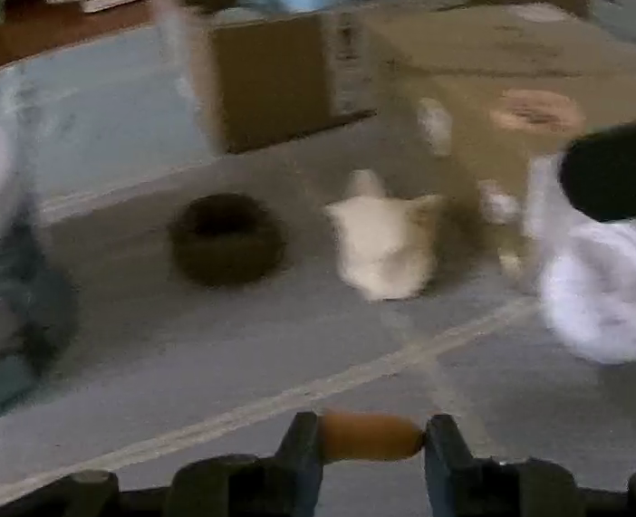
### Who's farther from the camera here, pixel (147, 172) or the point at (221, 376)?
Pixel (147, 172).

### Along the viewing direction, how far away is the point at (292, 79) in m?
0.310m.

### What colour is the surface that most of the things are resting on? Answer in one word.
Grey

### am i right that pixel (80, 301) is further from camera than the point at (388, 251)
Yes.

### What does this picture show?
A blurry view from above a black gripper shows a grey tiled surface with a dark round hollow object, a cream-coloured object, cardboard boxes and some white and dark items around the edges.

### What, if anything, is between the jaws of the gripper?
The gripper is holding a small orange-brown object with a rounded end.

